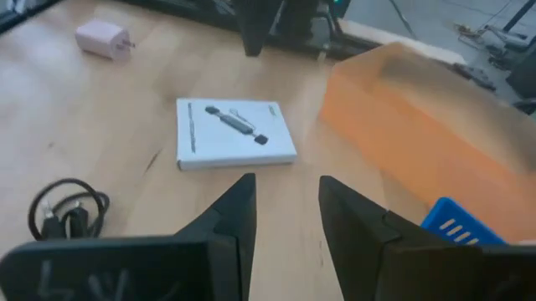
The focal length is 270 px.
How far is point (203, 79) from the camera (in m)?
0.350
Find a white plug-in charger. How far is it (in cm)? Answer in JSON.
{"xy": [103, 38], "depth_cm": 31.7}
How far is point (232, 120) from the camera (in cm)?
28.6
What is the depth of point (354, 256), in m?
0.077
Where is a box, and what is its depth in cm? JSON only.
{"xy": [233, 134], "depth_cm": 27.5}
